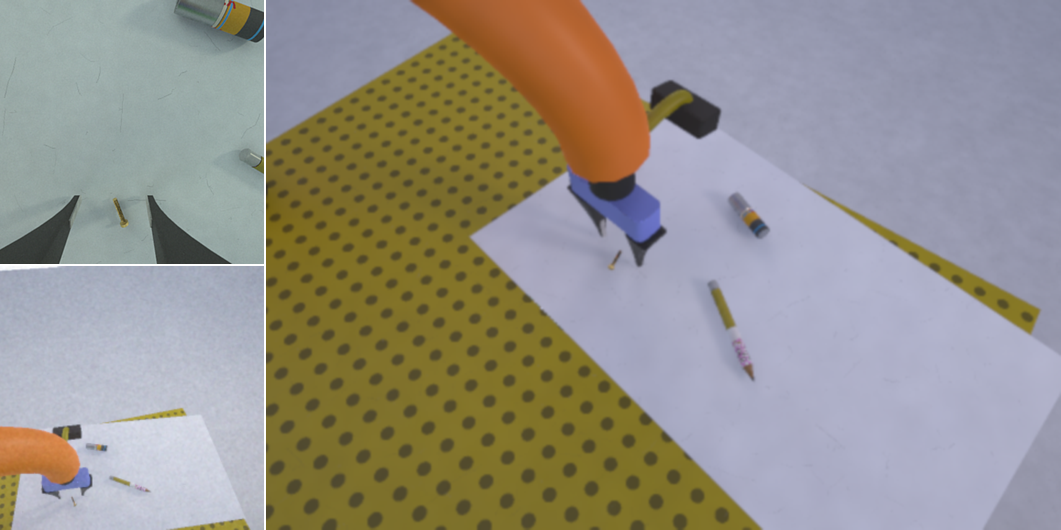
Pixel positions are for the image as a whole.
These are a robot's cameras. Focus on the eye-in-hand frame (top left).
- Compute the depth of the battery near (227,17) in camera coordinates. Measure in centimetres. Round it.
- 13 centimetres
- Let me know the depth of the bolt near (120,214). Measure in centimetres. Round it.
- 16 centimetres
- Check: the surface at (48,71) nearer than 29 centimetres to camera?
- yes
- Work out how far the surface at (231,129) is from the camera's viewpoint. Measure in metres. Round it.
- 0.16 metres
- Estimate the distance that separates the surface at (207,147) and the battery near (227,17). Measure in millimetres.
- 96 millimetres
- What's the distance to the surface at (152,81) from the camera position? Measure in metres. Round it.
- 0.15 metres
